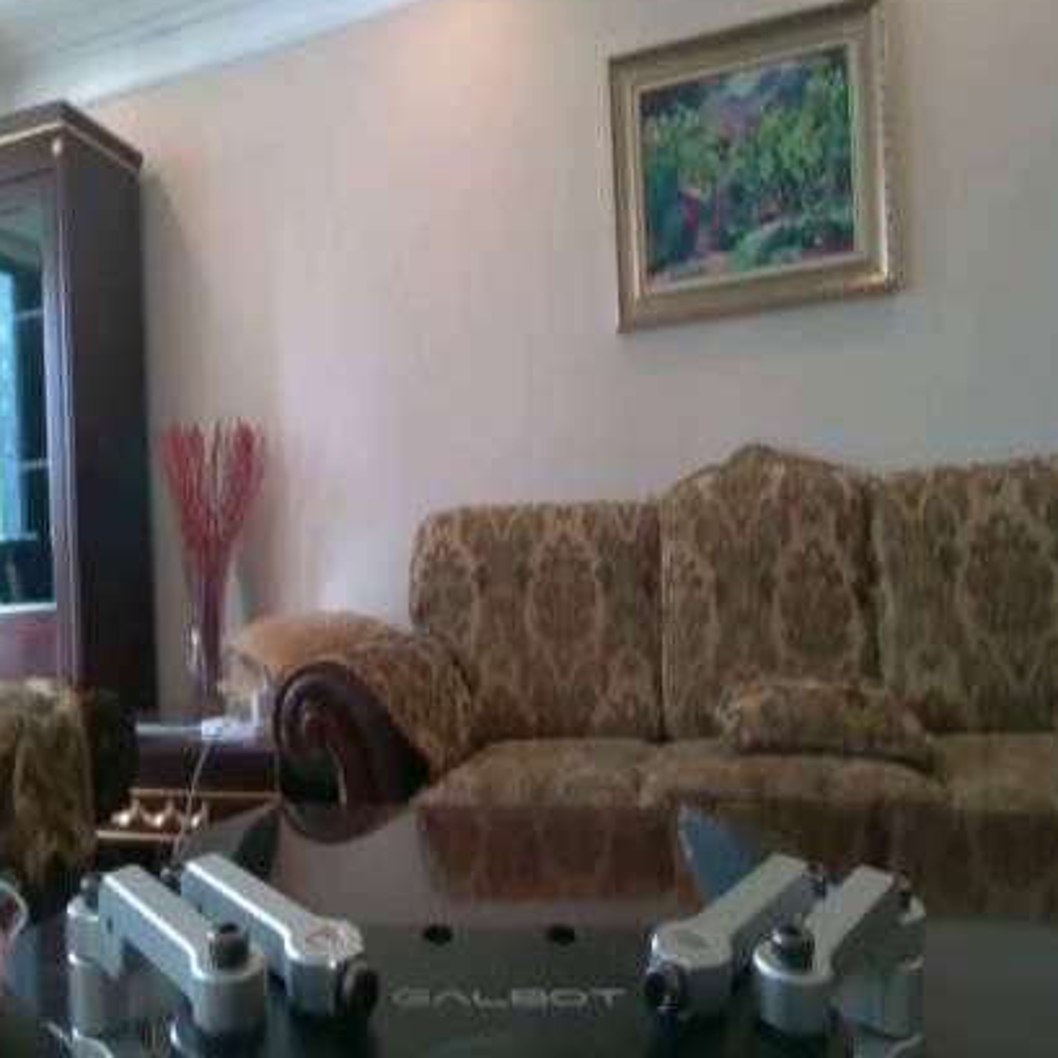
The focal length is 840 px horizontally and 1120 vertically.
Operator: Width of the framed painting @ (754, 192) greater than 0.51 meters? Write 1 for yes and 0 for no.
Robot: 1
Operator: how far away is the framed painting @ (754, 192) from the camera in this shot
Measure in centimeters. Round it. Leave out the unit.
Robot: 254
